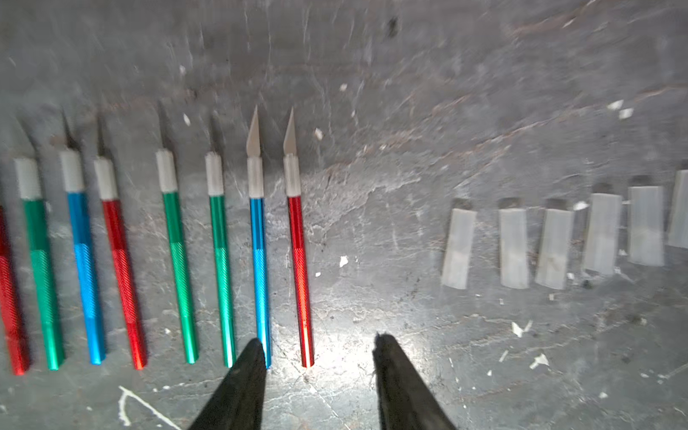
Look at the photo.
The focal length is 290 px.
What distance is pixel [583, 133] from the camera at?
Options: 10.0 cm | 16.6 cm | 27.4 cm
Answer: 16.6 cm
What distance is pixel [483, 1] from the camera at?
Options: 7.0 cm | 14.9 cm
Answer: 14.9 cm
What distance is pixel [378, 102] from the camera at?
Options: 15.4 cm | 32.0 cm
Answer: 15.4 cm
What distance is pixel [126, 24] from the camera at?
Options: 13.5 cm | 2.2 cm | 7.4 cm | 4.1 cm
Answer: 13.5 cm
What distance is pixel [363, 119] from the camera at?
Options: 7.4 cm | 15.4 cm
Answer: 15.4 cm
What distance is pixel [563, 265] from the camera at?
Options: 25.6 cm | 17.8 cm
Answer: 17.8 cm
